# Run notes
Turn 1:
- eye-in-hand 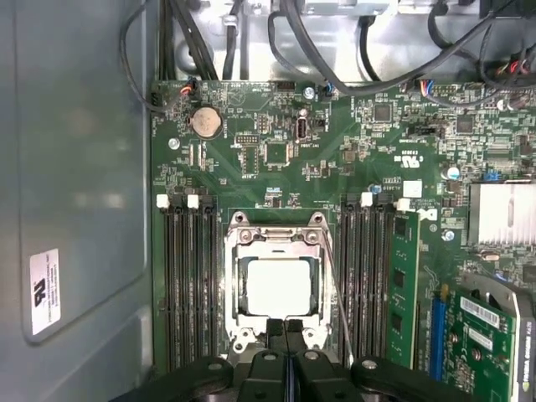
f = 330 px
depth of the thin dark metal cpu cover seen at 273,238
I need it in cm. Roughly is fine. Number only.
23
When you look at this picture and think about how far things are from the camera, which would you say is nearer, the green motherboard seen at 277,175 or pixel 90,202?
pixel 90,202
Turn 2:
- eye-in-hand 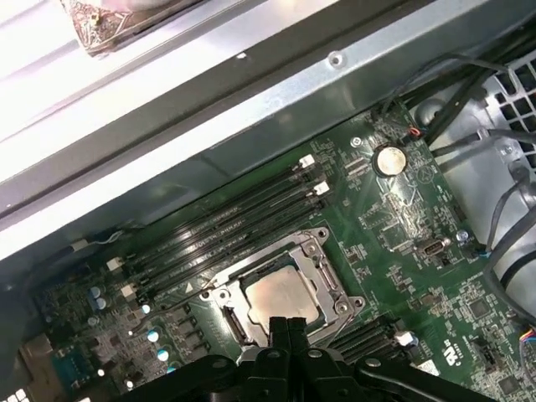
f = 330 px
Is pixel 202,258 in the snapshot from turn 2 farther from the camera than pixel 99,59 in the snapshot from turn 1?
yes
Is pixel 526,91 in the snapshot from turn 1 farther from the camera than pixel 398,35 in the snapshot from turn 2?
yes
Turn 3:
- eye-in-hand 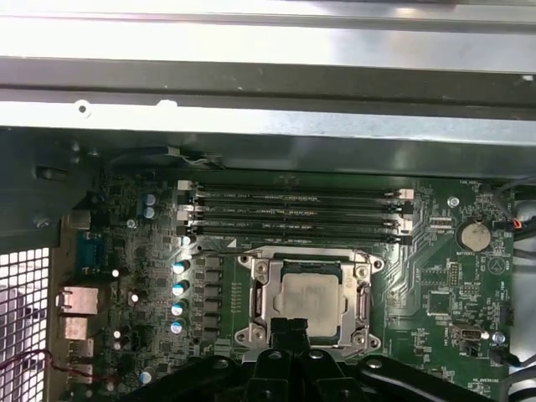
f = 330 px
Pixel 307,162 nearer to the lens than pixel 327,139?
no
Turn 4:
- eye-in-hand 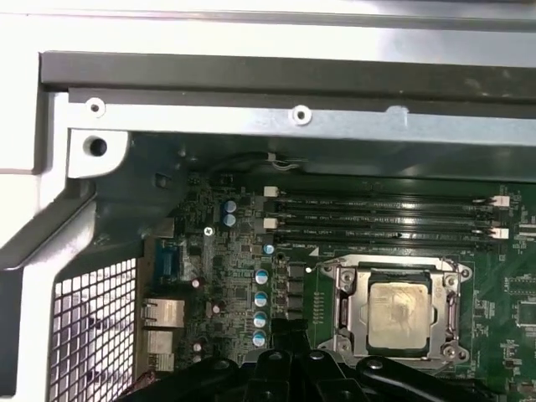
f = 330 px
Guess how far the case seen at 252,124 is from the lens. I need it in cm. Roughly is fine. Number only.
8
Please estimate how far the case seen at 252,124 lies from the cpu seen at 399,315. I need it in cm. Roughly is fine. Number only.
19
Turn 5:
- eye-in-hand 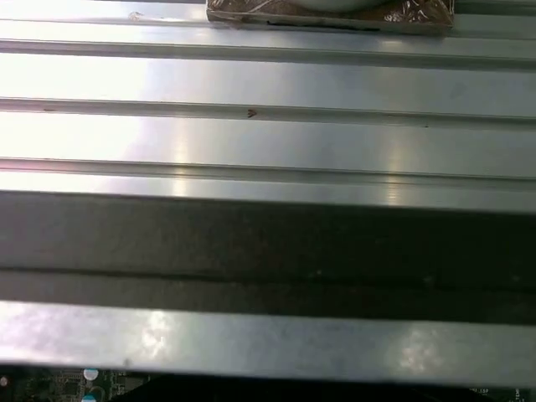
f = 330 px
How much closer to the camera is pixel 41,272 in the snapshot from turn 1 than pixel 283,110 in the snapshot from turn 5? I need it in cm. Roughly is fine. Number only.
9
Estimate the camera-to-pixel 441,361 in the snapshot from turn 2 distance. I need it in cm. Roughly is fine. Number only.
23
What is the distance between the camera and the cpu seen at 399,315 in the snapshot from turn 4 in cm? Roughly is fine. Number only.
22
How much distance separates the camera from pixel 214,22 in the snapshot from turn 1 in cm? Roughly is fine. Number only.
25
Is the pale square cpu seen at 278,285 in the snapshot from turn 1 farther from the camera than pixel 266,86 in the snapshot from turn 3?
yes
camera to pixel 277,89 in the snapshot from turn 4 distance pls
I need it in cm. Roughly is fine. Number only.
8
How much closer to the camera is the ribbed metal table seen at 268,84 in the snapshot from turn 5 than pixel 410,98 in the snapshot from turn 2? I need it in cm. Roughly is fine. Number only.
3
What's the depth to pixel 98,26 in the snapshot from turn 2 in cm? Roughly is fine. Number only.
26
